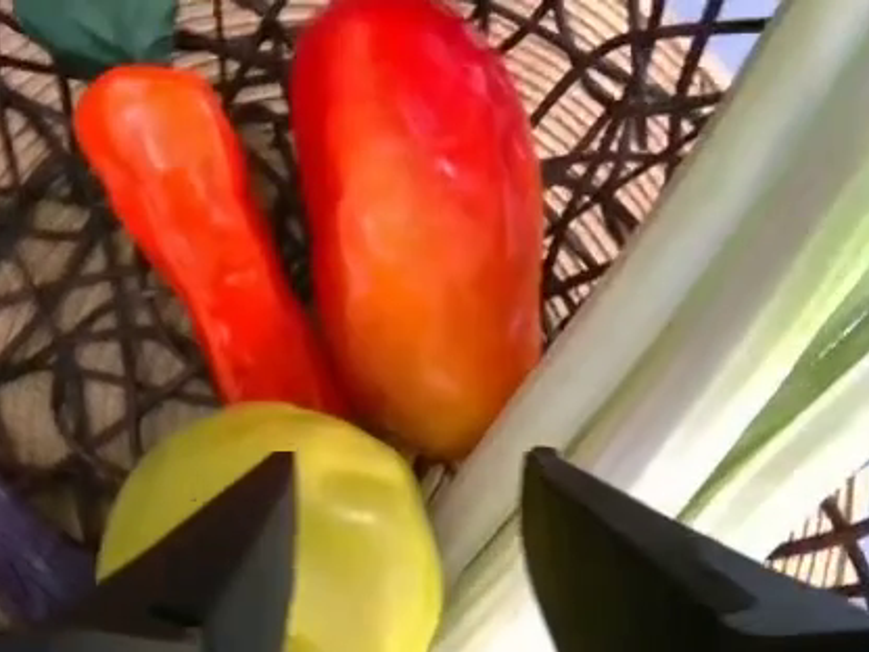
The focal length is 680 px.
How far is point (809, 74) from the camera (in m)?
0.113
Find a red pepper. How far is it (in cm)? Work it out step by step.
Pixel: (157, 136)
Endpoints: (161, 274), (266, 222)
Size in pixels = √((266 − 161)² + (274 − 222)²) = 117 px
True size ≈ 2.9 cm
Depth = focal length × true size / size in pixels = 680 × 2.9 / 117 = 16.9 cm
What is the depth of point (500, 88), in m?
0.155
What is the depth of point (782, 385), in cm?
12.5
